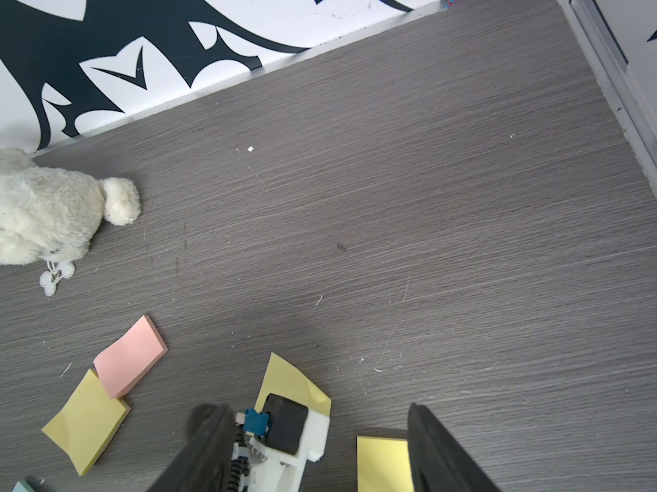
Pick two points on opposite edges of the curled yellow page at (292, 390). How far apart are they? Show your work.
Real span ~ 7.4 cm
Opposite edges: (262, 381), (330, 402)
Span in pixels = sqrt((330 - 262)**2 + (402 - 381)**2) = 71 px
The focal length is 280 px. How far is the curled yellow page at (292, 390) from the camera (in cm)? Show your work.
Depth = focal length * real span / span in pixels = 280 * 7.4 / 71 = 29.2 cm
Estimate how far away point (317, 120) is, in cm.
37.1
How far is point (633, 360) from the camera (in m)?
0.24
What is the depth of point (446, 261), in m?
0.29
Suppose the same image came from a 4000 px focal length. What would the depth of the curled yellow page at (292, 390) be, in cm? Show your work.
Depth = focal length * real span / span in pixels = 4000 * 7.4 / 71 = 416.9 cm
